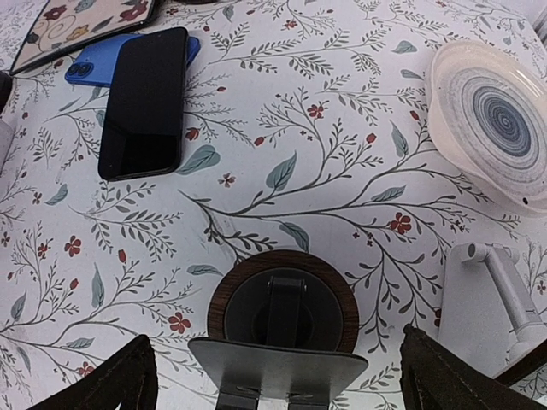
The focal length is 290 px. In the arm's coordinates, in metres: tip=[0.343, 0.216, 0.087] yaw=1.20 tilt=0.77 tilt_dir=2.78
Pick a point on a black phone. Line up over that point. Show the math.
Black phone: at (141, 143)
Spot straight below the gripper: (278, 352)
Offset right in the image ≈ -0.101 m
Offset up in the image ≈ 0.129 m
Image right, in the arm's axes = (cos(yaw), sin(yaw)) = (cos(1.20), sin(1.20)) = (0.362, 0.932)
Image up, in the arm's axes = (-sin(yaw), cos(yaw)) = (-0.932, 0.362)
Move = offset right · image right + offset up · image up = -0.101 · (0.362, 0.932) + 0.129 · (-0.932, 0.362) = (-0.157, -0.047) m
Goal = tip + move = (0.343, 0.216) + (-0.157, -0.047) = (0.186, 0.169) m
Length of the move = √((-0.157)² + (-0.047)²) = 0.164 m
Lined up before moving (within 0.02 m)? 0.164 ≥ 0.02, so no
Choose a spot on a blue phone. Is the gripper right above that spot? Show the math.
Blue phone: at (94, 66)
Spot straight below the gripper: (278, 352)
Offset right in the image ≈ -0.181 m
Offset up in the image ≈ 0.232 m
Image right, in the arm's axes = (cos(yaw), sin(yaw)) = (cos(1.20), sin(1.20)) = (0.362, 0.932)
Image up, in the arm's axes = (-sin(yaw), cos(yaw)) = (-0.932, 0.362)
Move = offset right · image right + offset up · image up = -0.181 · (0.362, 0.932) + 0.232 · (-0.932, 0.362) = (-0.282, -0.085) m
Goal = tip + move = (0.343, 0.216) + (-0.282, -0.085) = (0.061, 0.131) m
Length of the move = √((-0.282)² + (-0.085)²) = 0.295 m
Lined up (within 0.02 m)? 0.295 ≥ 0.02, so no
